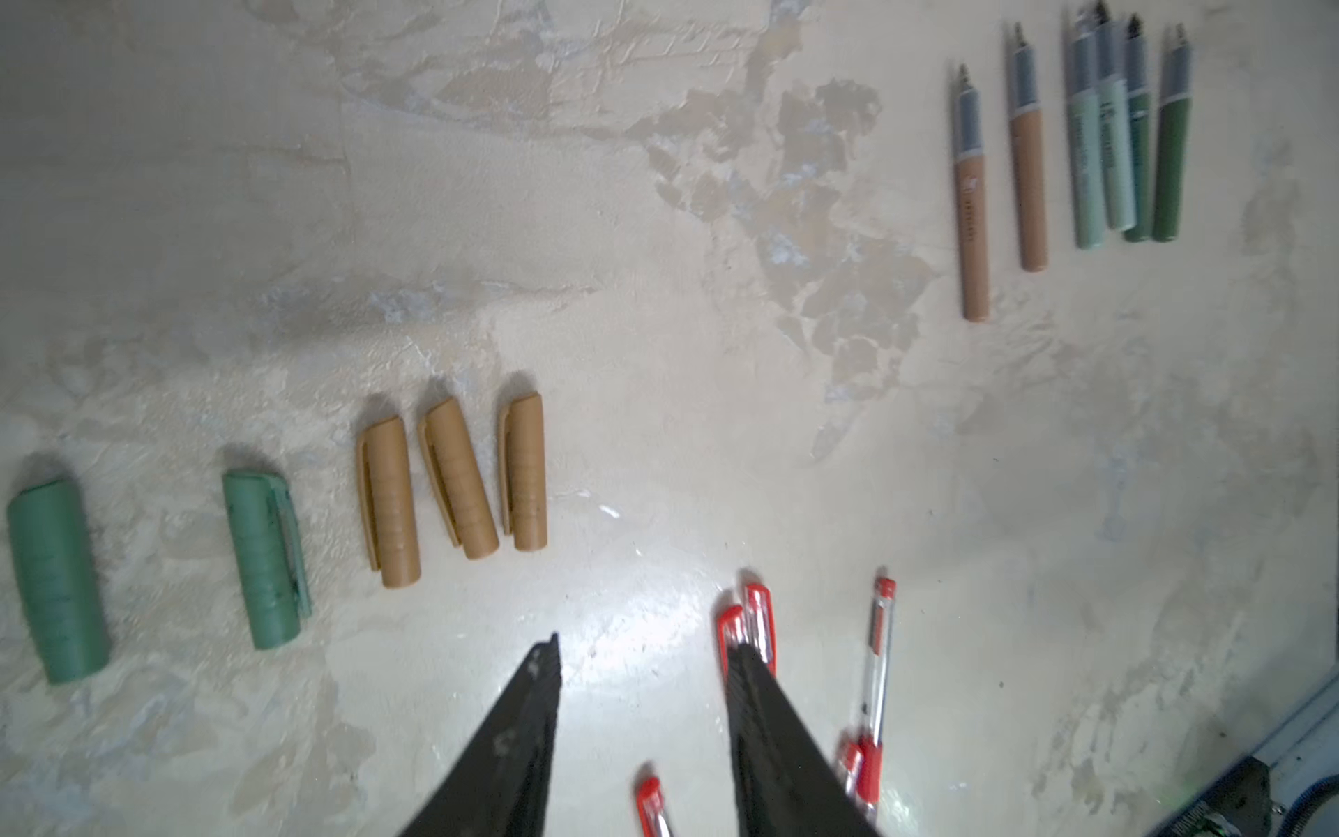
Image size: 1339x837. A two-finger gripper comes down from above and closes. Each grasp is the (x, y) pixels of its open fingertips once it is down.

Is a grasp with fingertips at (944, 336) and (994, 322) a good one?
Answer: No

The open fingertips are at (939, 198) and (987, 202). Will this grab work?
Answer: Yes

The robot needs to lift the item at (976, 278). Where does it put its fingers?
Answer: [[935, 213], [991, 205]]

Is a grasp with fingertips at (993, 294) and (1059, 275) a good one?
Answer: No

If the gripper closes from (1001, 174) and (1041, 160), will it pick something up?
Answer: Yes

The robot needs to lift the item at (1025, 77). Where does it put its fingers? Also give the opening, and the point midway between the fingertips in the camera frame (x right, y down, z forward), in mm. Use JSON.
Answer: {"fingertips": [[985, 163], [1054, 156]], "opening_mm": 56, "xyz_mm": [214, -129, 265]}

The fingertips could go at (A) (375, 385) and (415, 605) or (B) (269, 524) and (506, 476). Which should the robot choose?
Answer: A

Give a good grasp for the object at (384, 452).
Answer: [[372, 400], [411, 594]]

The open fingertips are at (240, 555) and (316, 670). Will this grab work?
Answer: No

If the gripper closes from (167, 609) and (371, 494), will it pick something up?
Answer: No

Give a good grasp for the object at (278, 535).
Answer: [[205, 561], [338, 540]]

